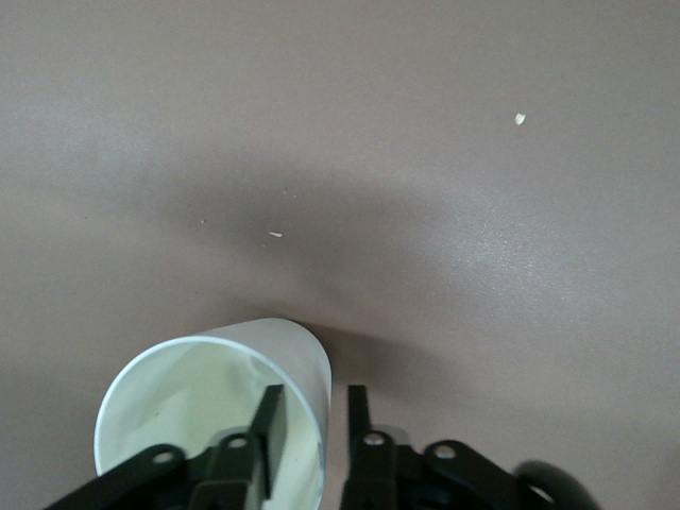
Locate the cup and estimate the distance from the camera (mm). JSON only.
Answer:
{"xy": [213, 393], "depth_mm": 192}

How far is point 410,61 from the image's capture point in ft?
0.635

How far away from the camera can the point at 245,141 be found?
20.5cm

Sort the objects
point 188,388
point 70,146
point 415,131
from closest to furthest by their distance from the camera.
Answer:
point 188,388
point 415,131
point 70,146

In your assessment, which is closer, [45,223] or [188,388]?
[188,388]

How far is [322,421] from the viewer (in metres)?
0.136

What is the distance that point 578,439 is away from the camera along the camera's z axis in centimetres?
19.2

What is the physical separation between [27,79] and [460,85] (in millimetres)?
225

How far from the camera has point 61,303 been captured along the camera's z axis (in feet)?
0.725

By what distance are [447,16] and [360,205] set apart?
0.318ft

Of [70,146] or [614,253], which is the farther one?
[70,146]

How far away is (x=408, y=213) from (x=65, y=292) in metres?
0.187

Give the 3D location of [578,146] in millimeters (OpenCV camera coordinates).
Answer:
(108, -51, 186)

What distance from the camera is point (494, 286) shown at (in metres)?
0.194

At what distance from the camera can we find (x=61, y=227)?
21.9 cm

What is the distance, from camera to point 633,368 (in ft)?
0.616

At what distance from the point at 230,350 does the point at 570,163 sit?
0.595 ft

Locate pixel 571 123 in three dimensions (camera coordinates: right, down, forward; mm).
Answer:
(104, -61, 186)
